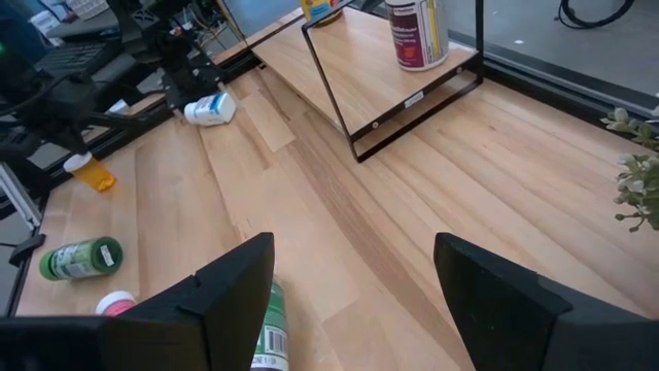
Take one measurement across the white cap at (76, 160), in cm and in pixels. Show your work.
Actual size ≈ 4.6 cm
Endpoints: (65, 168), (89, 153)
Apparent size = √((89 − 65)² + (168 − 153)²) = 28 px
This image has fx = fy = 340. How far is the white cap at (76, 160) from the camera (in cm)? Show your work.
Distance = focal length × actual size ÷ apparent size = 340 × 4.6 ÷ 28 = 55.9 cm
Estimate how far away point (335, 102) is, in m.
0.379
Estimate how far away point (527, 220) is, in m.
0.303
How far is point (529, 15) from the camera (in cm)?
194.6
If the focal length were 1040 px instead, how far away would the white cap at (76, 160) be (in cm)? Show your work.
Distance = focal length × actual size ÷ apparent size = 1040 × 4.6 ÷ 28 = 170.9 cm
